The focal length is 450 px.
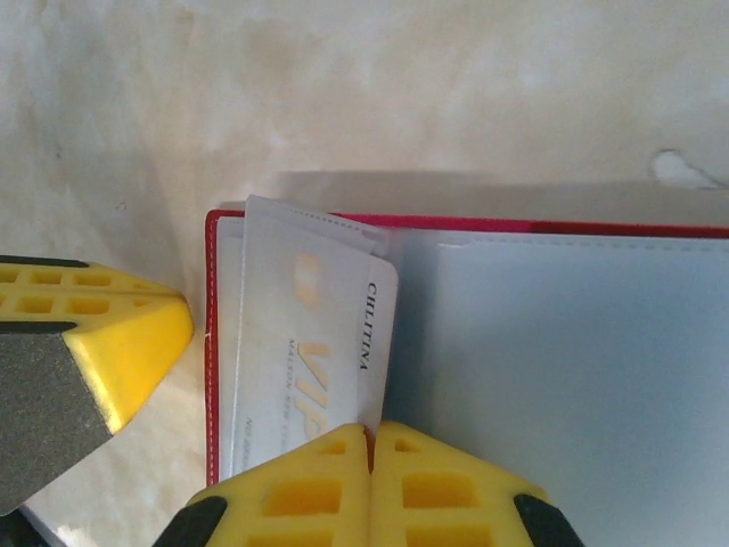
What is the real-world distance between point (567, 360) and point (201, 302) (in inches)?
4.53

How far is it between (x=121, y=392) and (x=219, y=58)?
103 mm

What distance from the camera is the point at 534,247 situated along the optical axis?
0.087 meters

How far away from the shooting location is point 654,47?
7.7 centimetres

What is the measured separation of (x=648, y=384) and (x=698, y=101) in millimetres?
49

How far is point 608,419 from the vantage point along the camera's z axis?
0.267 ft

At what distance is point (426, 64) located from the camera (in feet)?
0.329

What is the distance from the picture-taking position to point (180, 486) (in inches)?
6.55

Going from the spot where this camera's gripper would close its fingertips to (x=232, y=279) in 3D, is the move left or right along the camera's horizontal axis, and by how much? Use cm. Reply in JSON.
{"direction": "left", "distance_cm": 4.0}

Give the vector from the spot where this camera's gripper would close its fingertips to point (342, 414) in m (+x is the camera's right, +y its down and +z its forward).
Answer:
(-0.006, -0.005, 0.008)

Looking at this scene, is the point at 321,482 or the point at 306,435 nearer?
the point at 321,482

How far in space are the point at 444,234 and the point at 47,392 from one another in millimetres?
104

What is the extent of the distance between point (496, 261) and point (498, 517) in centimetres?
4.9

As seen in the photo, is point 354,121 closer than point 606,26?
No

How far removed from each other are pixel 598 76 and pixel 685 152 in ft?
0.067

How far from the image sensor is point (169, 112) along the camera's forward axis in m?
0.153

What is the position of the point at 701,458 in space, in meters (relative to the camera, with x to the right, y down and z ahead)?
(0.056, 0.030, 0.074)

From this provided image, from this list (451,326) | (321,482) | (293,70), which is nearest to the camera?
(321,482)

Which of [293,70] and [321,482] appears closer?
[321,482]

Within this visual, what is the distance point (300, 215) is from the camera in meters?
0.109

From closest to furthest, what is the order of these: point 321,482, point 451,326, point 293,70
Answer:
point 321,482
point 451,326
point 293,70

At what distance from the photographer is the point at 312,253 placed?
10.6cm

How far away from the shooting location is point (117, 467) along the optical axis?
19.1 cm

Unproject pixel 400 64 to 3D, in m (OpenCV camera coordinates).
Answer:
(0.008, -0.050, 0.104)

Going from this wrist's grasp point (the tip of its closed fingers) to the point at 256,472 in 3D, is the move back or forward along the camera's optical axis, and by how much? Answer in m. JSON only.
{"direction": "back", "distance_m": 0.023}

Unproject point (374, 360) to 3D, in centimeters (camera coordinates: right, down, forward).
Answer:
(0.2, 1.7, 9.4)

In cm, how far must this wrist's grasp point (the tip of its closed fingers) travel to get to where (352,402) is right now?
1.0
